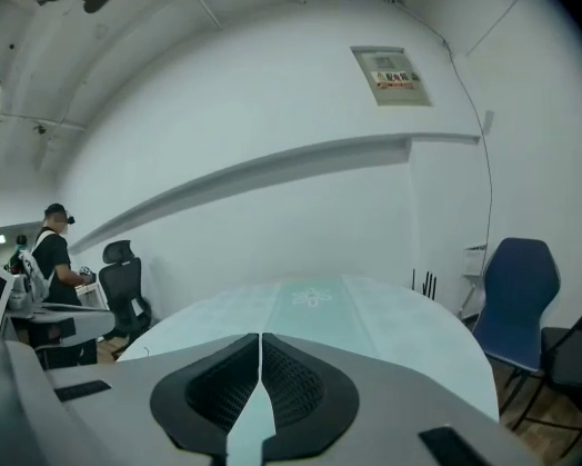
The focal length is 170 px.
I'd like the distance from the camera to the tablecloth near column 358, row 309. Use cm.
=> Approximately 46.1 centimeters.
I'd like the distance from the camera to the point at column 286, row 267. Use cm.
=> Approximately 114.9 centimeters.
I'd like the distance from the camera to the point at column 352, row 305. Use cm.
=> Approximately 49.1 centimeters.
